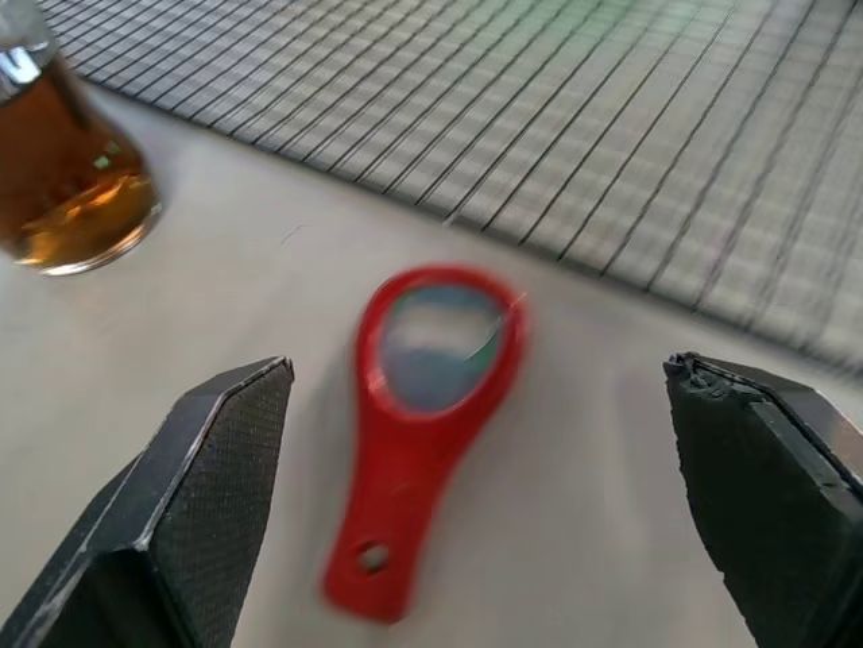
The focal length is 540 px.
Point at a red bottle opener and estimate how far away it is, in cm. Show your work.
Location: (421, 417)
Edges: (325, 592), (473, 271)
Span in the image = √((473 − 325)² + (592 − 271)²) = 353 px
Actual span ≈ 8.7 cm
Depth = focal length × actual span ÷ span in the image = 540 × 8.7 ÷ 353 = 13.3 cm
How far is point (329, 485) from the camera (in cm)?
12.1
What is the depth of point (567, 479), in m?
0.12
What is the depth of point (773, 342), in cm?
12.9
